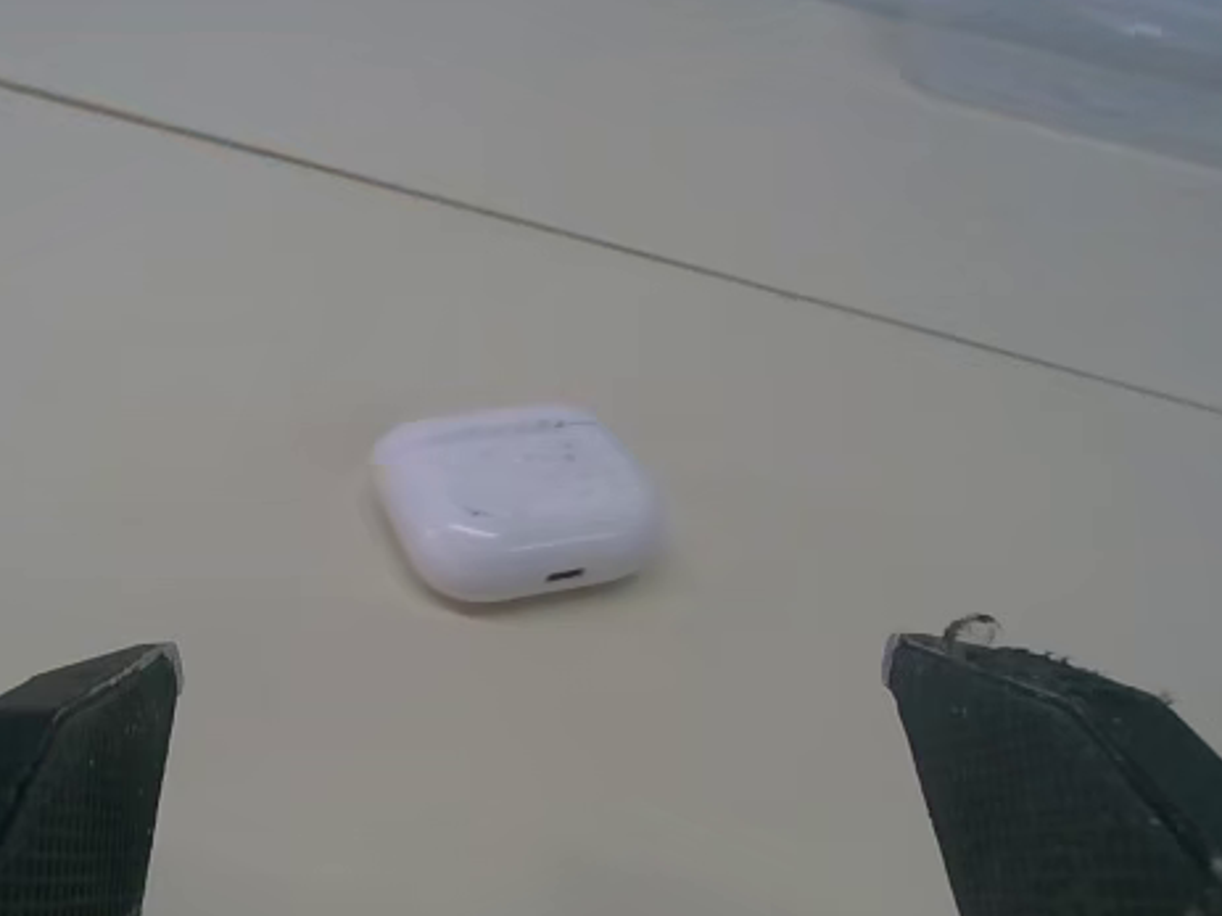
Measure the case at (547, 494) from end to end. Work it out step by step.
Real size ≈ 4.9 cm
Opposite edges: (390, 526), (646, 475)
Size in the image = sqrt((646 - 390)^2 + (526 - 475)^2) = 261 px
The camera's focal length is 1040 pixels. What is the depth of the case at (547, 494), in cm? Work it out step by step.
Depth = focal length * real size / size in the image = 1040 * 4.9 / 261 = 19.5 cm
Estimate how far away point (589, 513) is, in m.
0.185
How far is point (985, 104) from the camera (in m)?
0.448
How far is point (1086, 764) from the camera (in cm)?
7.0
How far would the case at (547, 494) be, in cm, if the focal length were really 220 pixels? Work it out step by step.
Depth = focal length * real size / size in the image = 220 * 4.9 / 261 = 4.1 cm
